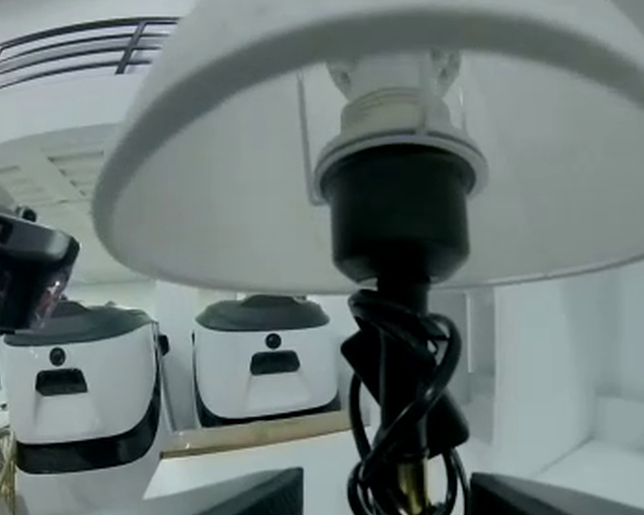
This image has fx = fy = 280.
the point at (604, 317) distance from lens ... 26.4 cm
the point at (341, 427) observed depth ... 65.3 cm
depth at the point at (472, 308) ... 51.7 cm
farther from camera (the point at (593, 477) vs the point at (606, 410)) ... The point at (606, 410)
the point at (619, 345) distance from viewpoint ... 23.4 cm
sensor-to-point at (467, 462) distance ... 26.1 cm
